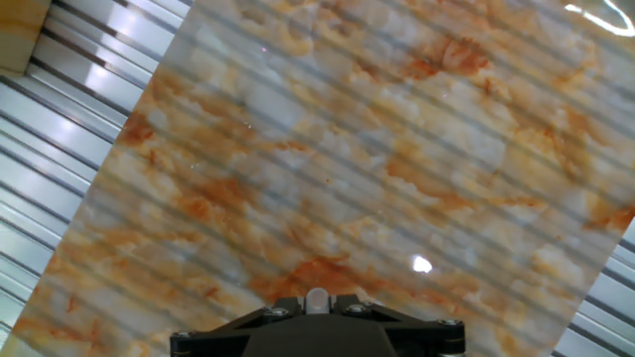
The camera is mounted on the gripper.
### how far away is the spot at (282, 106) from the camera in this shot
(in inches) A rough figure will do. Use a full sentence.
Looking through the camera, the spot at (282, 106) is about 22 inches away.

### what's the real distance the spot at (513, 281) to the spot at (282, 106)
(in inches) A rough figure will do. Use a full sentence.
The spot at (282, 106) lies at a distance from the spot at (513, 281) of about 14 inches.

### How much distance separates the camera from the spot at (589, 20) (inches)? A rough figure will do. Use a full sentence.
Seen from the camera, the spot at (589, 20) lies at a depth of 22 inches.

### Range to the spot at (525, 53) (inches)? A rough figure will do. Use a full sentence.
The spot at (525, 53) appears at a camera distance of 22 inches.

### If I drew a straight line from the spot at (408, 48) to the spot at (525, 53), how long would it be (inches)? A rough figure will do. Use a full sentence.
The 3D distance between the spot at (408, 48) and the spot at (525, 53) comes to 6 inches.

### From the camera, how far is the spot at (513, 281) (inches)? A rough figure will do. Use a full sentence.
The picture puts the spot at (513, 281) at a depth of 22 inches.

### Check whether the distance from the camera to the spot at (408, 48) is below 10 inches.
no

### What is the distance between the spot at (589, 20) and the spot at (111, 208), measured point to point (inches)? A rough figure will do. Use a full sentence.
The spot at (589, 20) and the spot at (111, 208) sit about 25 inches from each other.

